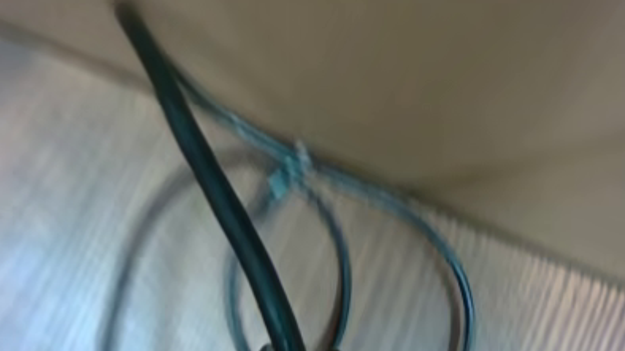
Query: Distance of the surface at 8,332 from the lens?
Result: around 0.229 m
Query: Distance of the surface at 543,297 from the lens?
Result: around 0.267 m
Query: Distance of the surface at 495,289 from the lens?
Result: around 0.263 m
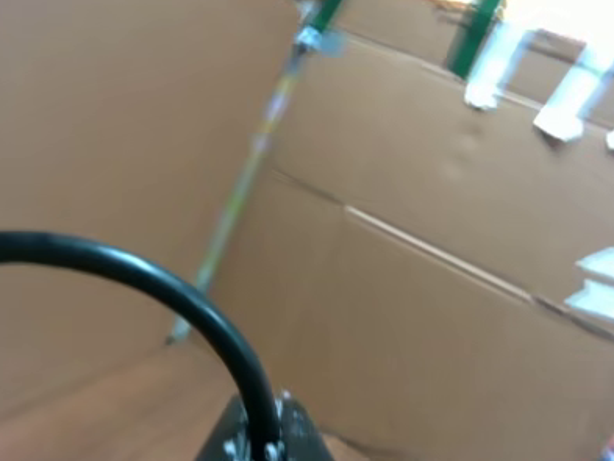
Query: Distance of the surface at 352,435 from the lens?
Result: around 1.046 m
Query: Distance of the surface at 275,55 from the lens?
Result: around 0.978 m
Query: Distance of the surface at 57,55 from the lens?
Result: around 0.544 m
